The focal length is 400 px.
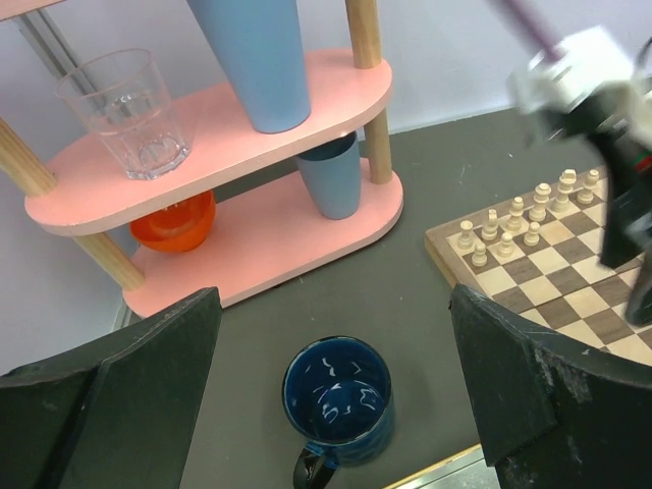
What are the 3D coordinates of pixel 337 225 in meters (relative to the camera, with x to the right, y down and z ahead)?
(0.008, -0.025, 0.515)

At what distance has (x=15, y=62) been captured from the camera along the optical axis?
50.4 centimetres

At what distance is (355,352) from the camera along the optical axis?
34.6 cm

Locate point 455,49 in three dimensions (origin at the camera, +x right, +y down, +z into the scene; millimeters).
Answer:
(195, -306, 618)

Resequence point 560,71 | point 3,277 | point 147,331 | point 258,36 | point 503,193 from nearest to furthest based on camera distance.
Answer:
point 147,331 < point 560,71 < point 258,36 < point 3,277 < point 503,193

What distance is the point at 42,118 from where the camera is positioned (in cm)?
52.9

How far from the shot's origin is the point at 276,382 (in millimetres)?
418

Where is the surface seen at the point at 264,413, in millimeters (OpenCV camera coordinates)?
(-68, 170, 400)

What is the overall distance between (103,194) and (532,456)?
39.5 centimetres

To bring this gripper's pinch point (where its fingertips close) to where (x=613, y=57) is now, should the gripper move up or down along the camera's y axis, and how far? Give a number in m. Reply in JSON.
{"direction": "up", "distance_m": 0.099}

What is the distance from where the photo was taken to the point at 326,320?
1.500ft

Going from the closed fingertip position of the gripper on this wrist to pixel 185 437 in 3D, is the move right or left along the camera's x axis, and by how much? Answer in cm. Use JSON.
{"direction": "left", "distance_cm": 4.4}

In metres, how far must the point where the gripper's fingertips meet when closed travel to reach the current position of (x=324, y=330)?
0.309

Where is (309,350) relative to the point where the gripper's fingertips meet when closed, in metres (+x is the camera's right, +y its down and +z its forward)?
(-0.020, 0.071, 0.190)

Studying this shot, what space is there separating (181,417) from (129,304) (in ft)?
1.422

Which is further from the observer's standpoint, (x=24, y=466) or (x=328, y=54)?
(x=328, y=54)

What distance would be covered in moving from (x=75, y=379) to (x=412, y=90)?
679 mm

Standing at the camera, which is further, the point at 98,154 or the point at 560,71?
the point at 98,154

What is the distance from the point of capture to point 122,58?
1.171 ft

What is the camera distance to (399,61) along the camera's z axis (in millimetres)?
624

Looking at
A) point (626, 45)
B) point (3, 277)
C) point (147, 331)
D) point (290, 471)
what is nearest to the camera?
point (147, 331)

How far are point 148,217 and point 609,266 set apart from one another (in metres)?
0.499

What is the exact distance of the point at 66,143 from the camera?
0.565m

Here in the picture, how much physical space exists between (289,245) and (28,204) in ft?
0.905

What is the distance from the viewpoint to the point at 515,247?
1.451 ft

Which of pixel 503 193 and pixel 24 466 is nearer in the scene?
pixel 24 466

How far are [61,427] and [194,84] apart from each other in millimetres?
644
